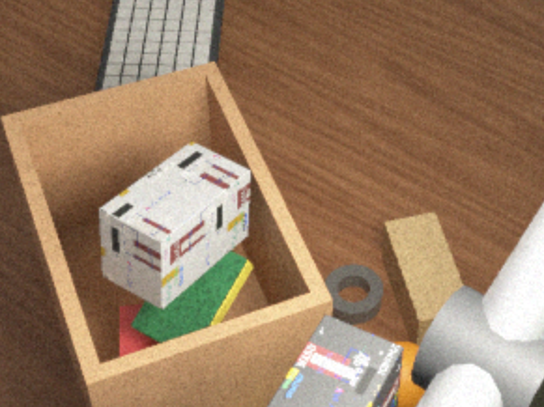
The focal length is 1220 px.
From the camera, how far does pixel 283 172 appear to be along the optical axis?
132.0cm

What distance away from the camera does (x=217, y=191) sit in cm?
104.1

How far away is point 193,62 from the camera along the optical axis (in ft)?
4.613

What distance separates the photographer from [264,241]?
1.137 metres

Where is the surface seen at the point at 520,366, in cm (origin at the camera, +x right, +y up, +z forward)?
(16.0, -10.6, 78.3)

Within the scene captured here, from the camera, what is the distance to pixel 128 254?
1030mm

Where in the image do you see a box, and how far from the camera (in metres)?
(419, 269), 1.159 metres

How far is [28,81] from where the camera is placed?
1.416m

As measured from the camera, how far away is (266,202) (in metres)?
1.079

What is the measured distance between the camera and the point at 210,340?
988 mm
